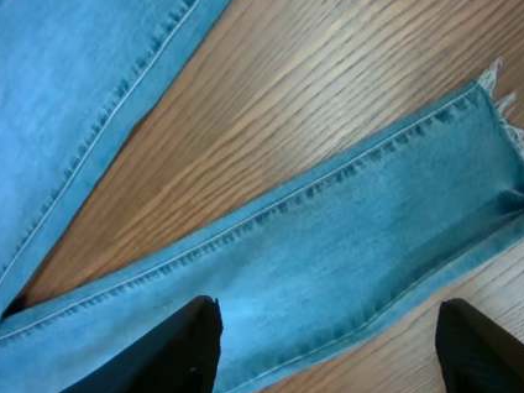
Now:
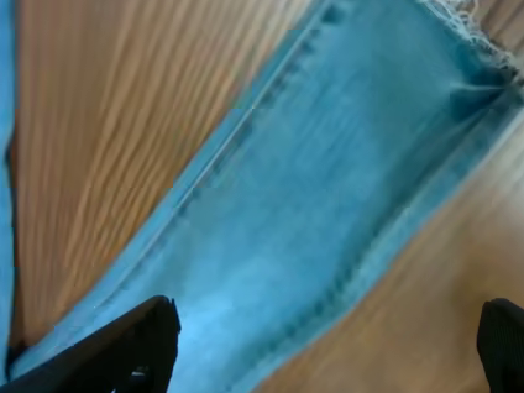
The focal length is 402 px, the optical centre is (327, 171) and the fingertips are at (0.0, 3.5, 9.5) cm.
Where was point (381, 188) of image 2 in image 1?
[429, 245]
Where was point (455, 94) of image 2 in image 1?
[503, 194]
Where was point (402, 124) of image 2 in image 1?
[460, 203]
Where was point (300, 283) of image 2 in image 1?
[329, 307]
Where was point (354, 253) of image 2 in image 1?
[388, 291]
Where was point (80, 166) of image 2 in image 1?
[172, 170]
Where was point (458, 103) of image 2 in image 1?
[504, 200]
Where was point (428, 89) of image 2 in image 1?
[487, 184]
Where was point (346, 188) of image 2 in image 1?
[401, 238]
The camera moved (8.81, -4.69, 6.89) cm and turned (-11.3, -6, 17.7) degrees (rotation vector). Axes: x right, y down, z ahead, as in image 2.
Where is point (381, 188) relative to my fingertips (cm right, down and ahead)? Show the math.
Match in image 1: (429, 245)
Lens distortion: small
With the camera's turn undone = (429, 245) rotated by (11.3, 6, -17.7) degrees = (480, 125)
Disparity in x = 480 - 381 = 99 px
Pixels from centre = 480 - 327 = 153 px
Depth = (focal length * move right - pixels from centre * move ahead) / disparity = (402 * 8.81 - 153 * 6.89) / 99 = (3541.62 - 1054.17) / 99 = 2487.45 / 99 = 25.1 cm
Right of the camera = (x - centre x) * depth / focal length = (381 - 327) * 25.1 / 402 = 3.4 cm
Down from the camera = (y - centre y) * depth / focal length = (188 - 171) * 25.1 / 402 = 1.1 cm
From the fingertips = (right, down, depth) - fingertips = (3.4, 1.1, 25.1) - (0.0, 3.5, 9.5) = (3.4, -2.4, 15.6) cm
Between the fingers? no
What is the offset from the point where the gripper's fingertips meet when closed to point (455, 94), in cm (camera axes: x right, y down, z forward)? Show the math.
Match in image 1: (503, 194)
Lens distortion: small
With the camera's turn undone = (503, 194) rotated by (11.3, 6, -17.7) degrees = (546, 49)
Disparity in x = 546 - 455 = 91 px
Pixels from centre = 546 - 327 = 219 px
Depth = (focal length * move right - pixels from centre * move ahead) / disparity = (402 * 8.81 - 219 * 6.89) / 91 = (3541.62 - 1508.91) / 91 = 2032.71 / 91 = 22.3 cm
Right of the camera = (x - centre x) * depth / focal length = (455 - 327) * 22.3 / 402 = 7.1 cm
Down from the camera = (y - centre y) * depth / focal length = (94 - 171) * 22.3 / 402 = -4.3 cm
From the fingertips = (right, down, depth) - fingertips = (7.1, -4.3, 22.3) - (0.0, 3.5, 9.5) = (7.1, -7.8, 12.8) cm
Between the fingers? no
